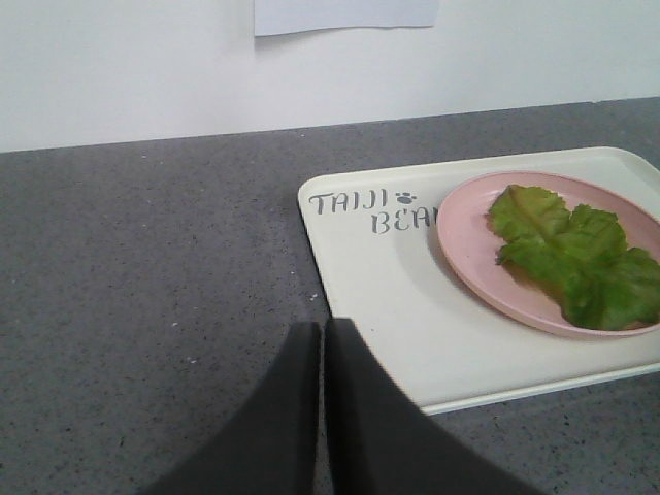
The camera is separated from the lettuce near x=571, y=257 by 42.9 cm.
Of point x=567, y=22 and point x=150, y=306, the one farther from the camera is point x=567, y=22.
The camera sees point x=530, y=287 at a depth of 41.1 cm.
Weighing point x=552, y=118 against point x=409, y=248 for camera distance, the nearer is point x=409, y=248.
From the look of it, point x=353, y=228 is 47.3 cm from the camera.
The distance separating the lettuce near x=571, y=257 and point x=353, y=228 is roughly 18.6 cm.
